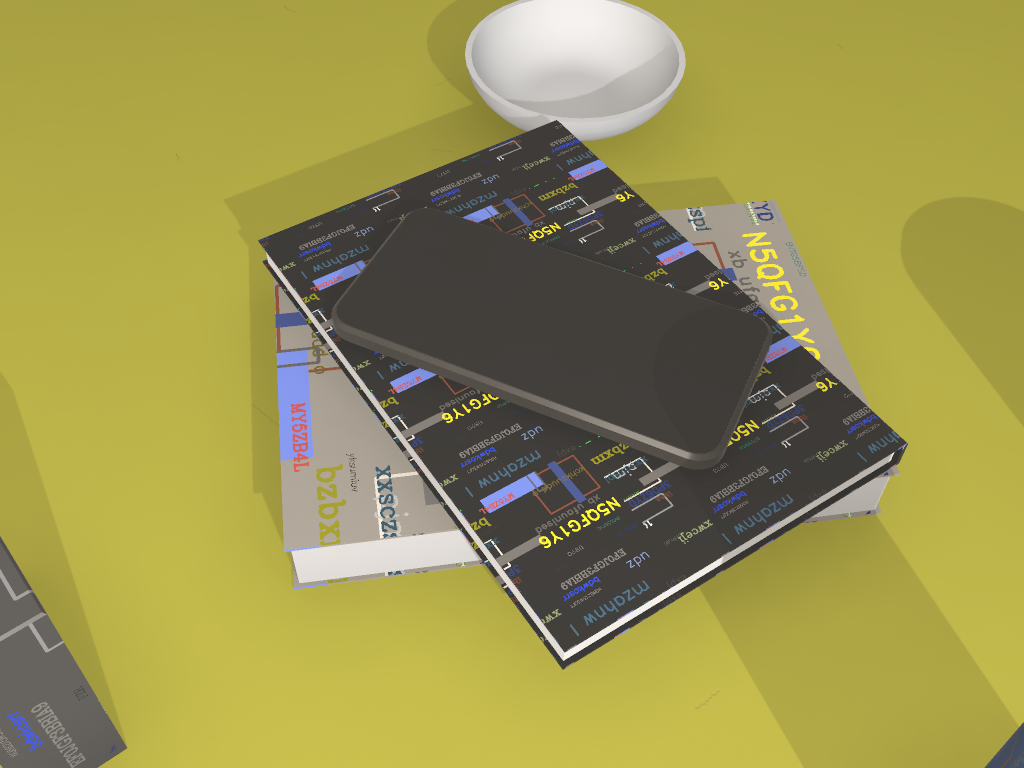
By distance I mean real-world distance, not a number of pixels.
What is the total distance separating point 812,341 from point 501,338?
12.1 cm

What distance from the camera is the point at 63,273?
1.604 ft

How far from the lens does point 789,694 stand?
0.372 meters

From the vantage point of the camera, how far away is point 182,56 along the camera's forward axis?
59.0 centimetres

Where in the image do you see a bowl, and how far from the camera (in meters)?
(575, 65), 0.584 meters

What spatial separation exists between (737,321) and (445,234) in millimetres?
115

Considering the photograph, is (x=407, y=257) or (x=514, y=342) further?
(x=407, y=257)

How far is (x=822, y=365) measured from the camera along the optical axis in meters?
0.413

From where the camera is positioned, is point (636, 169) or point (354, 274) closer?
point (354, 274)

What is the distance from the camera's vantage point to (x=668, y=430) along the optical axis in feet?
1.255

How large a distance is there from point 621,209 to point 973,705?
0.732 feet

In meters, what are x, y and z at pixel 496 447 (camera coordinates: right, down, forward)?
(-0.005, 0.021, 0.387)

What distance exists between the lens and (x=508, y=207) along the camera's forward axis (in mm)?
464

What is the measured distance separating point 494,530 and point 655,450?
0.198ft

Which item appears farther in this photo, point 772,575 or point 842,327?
point 842,327

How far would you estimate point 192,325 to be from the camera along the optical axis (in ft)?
1.545

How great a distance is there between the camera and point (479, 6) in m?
0.624

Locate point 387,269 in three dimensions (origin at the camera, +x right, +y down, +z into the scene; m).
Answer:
(-0.046, -0.043, 0.429)
